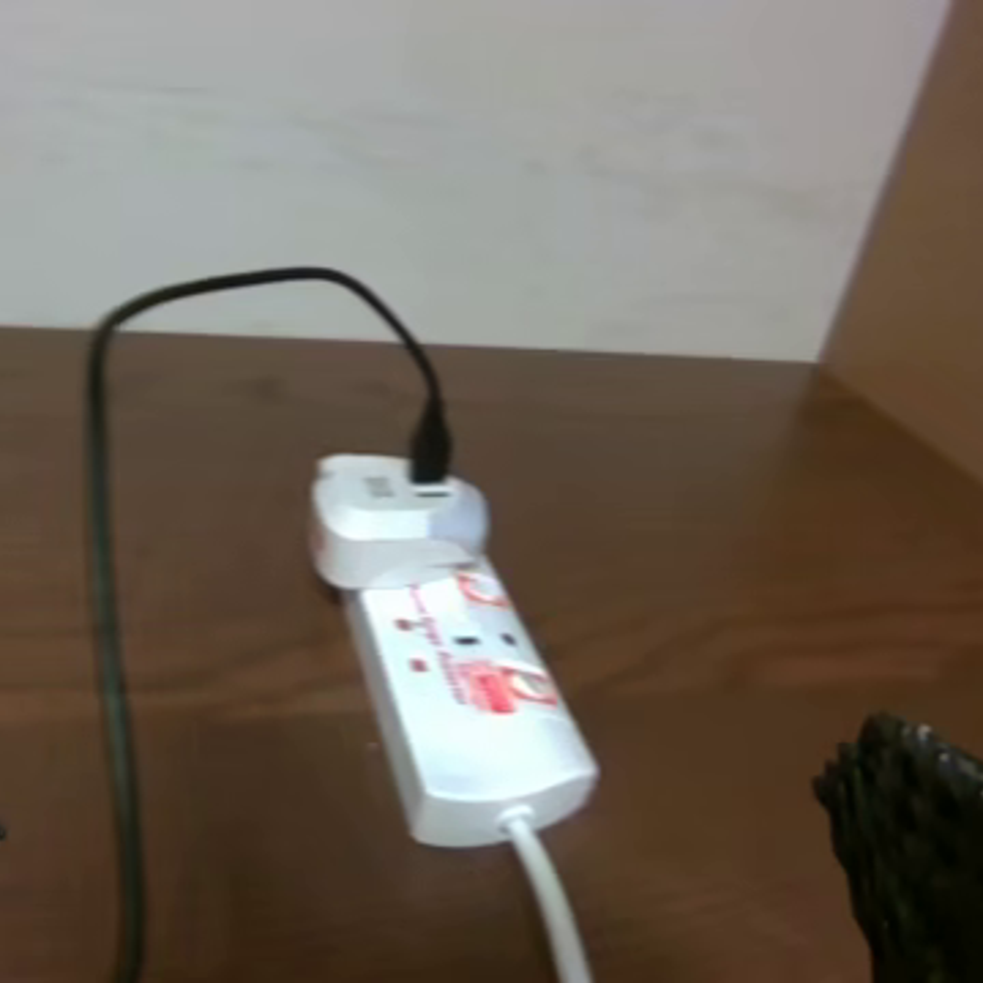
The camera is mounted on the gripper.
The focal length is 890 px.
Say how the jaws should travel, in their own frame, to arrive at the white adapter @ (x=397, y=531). Right by 0.3 in; down by 3.4 in; forward by 9.2 in.
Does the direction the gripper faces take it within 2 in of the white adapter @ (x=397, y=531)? No.
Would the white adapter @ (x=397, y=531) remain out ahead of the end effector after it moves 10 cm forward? Yes.
